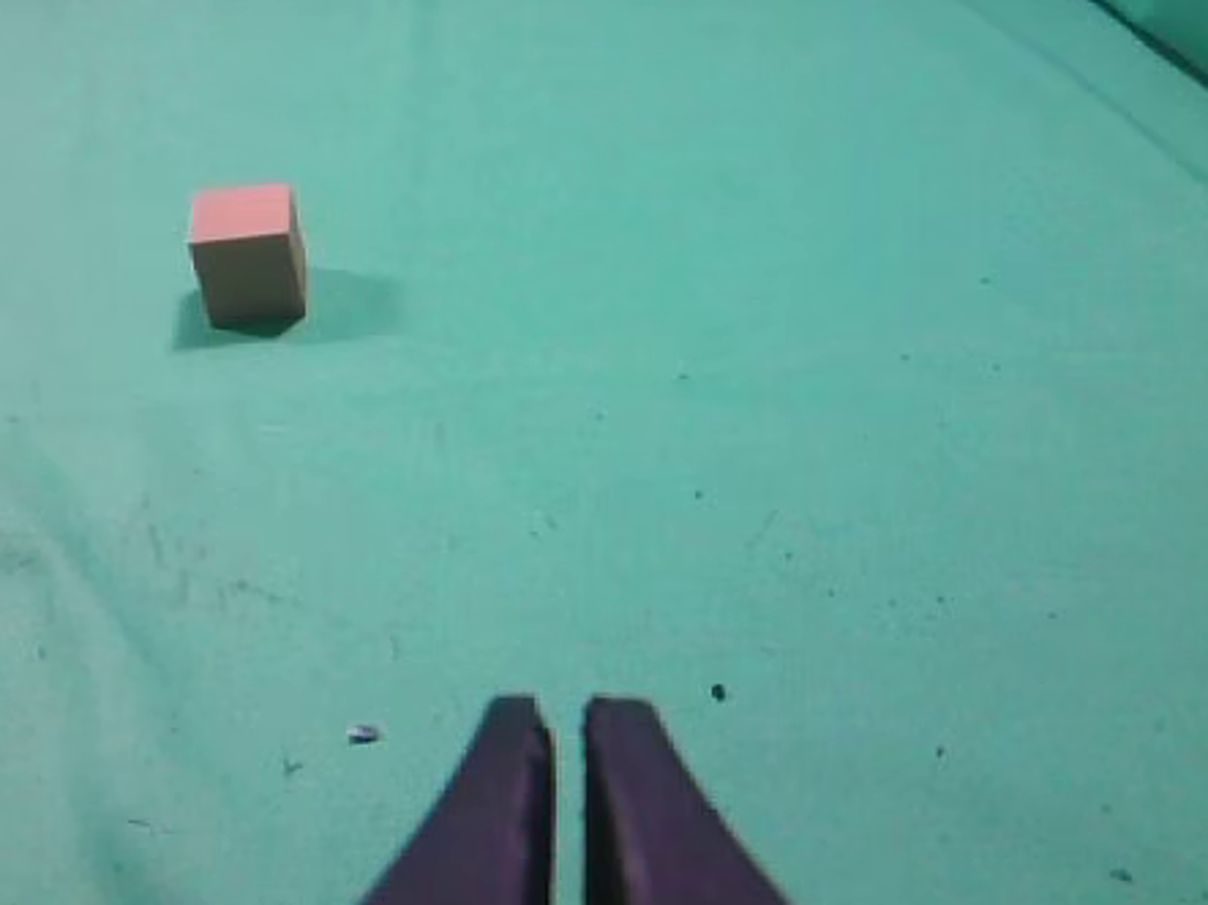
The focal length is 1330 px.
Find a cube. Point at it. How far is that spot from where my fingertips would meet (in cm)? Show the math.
Where the fingertips would meet: pixel (557, 697), depth ~ 12.1 cm
Cube: pixel (246, 241), depth ~ 40.2 cm
Ahead = object depth - fingertip depth = 40.2 - 12.1 = 28.1 cm
Right of the fingertips ~ -9.6 cm
Down from the fingertips ~ -7.8 cm
Total distance = sqrt(ahead**2 + right**2 + down**2) = sqrt(28.1**2 + (-9.6)**2 + (-7.8)**2) = 30.7 cm
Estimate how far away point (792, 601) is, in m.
0.312
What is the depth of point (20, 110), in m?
0.553
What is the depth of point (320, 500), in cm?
35.1
